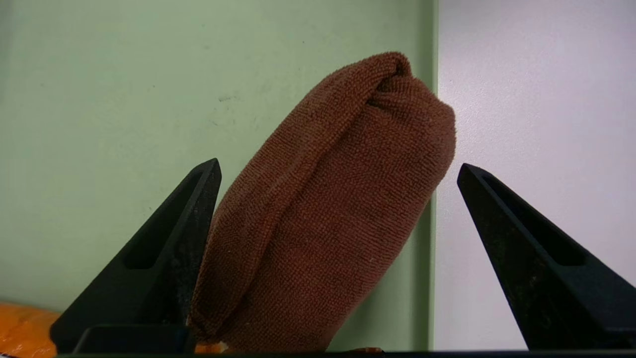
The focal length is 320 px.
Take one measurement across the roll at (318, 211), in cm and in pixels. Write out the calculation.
True size ≈ 7.1 cm
Endpoints: (252, 159), (389, 266)
Apparent size = √((389 - 252)² + (266 - 159)²) = 174 px
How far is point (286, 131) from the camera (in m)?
0.128
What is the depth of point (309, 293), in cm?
11.3
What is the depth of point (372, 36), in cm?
18.0
